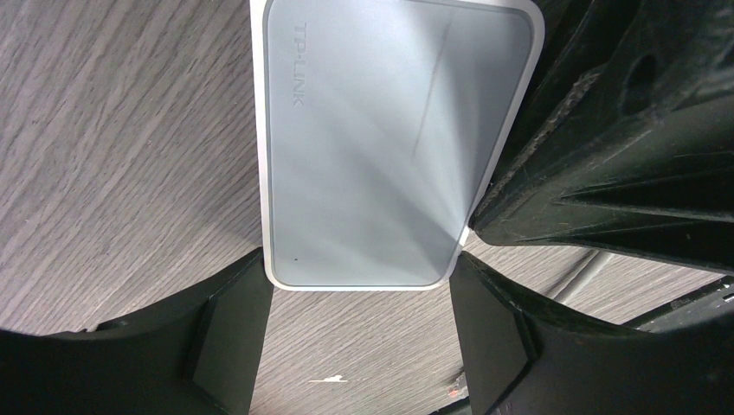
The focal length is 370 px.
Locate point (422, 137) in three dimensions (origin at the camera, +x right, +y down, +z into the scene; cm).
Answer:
(1.5, -1.9, 10.3)

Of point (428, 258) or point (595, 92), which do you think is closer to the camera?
point (595, 92)

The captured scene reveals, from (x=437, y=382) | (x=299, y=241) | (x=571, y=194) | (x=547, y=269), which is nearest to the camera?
(x=571, y=194)

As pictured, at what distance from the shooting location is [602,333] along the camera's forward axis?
64 millimetres

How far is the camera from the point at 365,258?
0.429 feet

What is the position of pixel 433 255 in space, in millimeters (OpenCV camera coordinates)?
(24, 17, 133)

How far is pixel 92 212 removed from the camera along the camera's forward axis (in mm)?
133

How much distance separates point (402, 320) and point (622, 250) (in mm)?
121

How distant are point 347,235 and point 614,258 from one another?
14.7 centimetres

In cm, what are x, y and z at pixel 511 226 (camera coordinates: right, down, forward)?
(4.3, 0.6, 11.1)

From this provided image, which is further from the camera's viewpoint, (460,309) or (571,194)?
(460,309)

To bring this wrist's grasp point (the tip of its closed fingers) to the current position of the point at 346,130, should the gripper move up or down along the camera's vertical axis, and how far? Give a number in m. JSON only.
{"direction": "up", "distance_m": 0.039}

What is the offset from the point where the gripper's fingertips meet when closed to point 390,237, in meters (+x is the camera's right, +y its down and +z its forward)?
(0.011, -0.008, -0.023)

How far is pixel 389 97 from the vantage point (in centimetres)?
9.5

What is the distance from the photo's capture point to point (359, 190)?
0.368 ft

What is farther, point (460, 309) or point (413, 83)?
point (460, 309)

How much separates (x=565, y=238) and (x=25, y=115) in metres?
0.16

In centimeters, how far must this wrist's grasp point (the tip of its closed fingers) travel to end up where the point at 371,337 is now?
8.0

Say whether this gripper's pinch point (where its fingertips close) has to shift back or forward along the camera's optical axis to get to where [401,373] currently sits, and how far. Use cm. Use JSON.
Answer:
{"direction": "forward", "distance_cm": 9.0}

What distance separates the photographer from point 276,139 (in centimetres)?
9.9

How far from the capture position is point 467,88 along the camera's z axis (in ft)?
0.31

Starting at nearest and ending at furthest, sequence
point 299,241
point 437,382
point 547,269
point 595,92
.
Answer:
point 595,92, point 299,241, point 547,269, point 437,382

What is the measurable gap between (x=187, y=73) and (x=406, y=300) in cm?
13.8

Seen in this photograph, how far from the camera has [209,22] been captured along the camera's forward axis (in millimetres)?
99

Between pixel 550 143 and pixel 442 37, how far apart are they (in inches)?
1.37

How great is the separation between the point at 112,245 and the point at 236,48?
3.74 inches

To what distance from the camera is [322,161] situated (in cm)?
10.4
